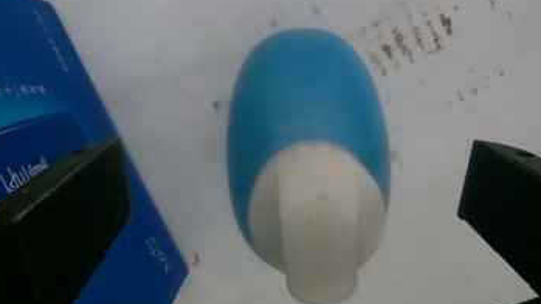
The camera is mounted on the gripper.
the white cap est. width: 1.2 inches
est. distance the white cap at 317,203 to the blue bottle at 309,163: 0.4 inches
